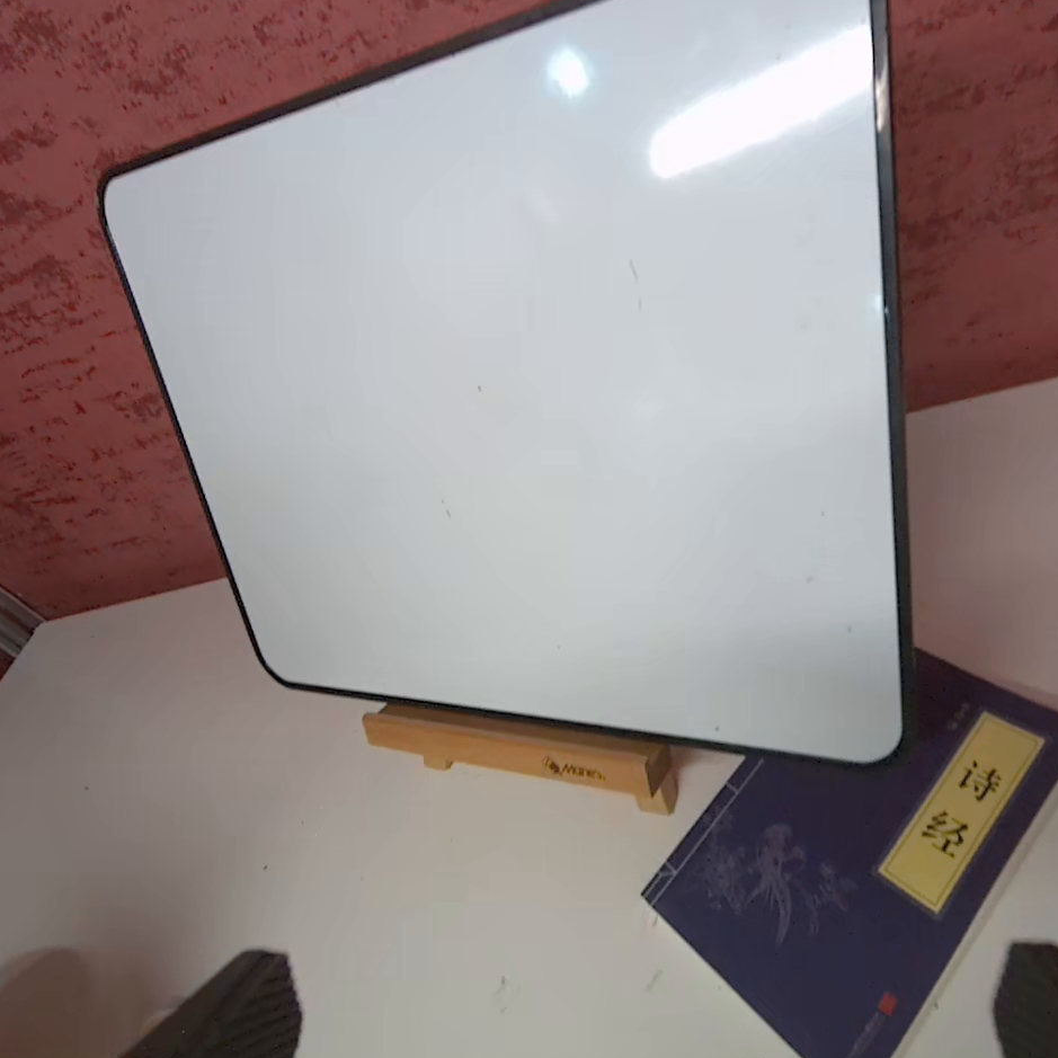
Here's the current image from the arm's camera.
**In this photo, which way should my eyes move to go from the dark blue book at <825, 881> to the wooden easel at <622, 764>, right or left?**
Left

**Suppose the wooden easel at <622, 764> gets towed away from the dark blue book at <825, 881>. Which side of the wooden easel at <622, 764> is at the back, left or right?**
Right

